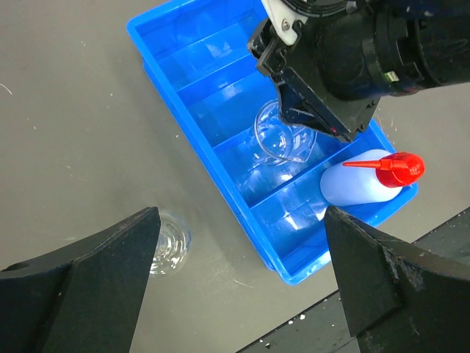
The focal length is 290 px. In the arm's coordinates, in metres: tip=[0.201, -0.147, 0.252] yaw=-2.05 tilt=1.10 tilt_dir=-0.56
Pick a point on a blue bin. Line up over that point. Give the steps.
Blue bin: pixel (189, 42)
Spot straight below the gripper: (216, 231)
Gap right in the picture: about -0.044 m
Gap up in the picture: about 0.269 m
Picture right, in the arm's axes = (cos(yaw), sin(yaw)) = (cos(-2.05), sin(-2.05)) = (-0.461, -0.887)
Picture up, in the arm's axes = (-sin(yaw), cos(yaw)) = (0.887, -0.461)
Move = gap right * picture right + gap up * picture up = -0.044 * (-0.461, -0.887) + 0.269 * (0.887, -0.461) = (0.259, -0.085) m
Target = tip + move = (0.201, -0.147) + (0.259, -0.085) = (0.460, -0.232) m
Length of the move = sqrt(0.259^2 + (-0.085)^2) = 0.273 m
Lined up already (within 0.02 m)? 0.273 >= 0.02, so no
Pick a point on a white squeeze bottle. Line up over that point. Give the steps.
White squeeze bottle: pixel (374, 176)
Spot straight below the gripper: (216, 231)
Gap right in the picture: about 0.157 m
Gap up in the picture: about 0.051 m
Picture right, in the arm's axes = (cos(yaw), sin(yaw)) = (cos(-2.05), sin(-2.05)) = (-0.461, -0.887)
Picture up, in the arm's axes = (-sin(yaw), cos(yaw)) = (0.887, -0.461)
Move = gap right * picture right + gap up * picture up = 0.157 * (-0.461, -0.887) + 0.051 * (0.887, -0.461) = (-0.027, -0.163) m
Target = tip + move = (0.201, -0.147) + (-0.027, -0.163) = (0.174, -0.310) m
Length of the move = sqrt((-0.027)^2 + (-0.163)^2) = 0.165 m
Lined up already (within 0.02 m)? 0.165 >= 0.02, so no
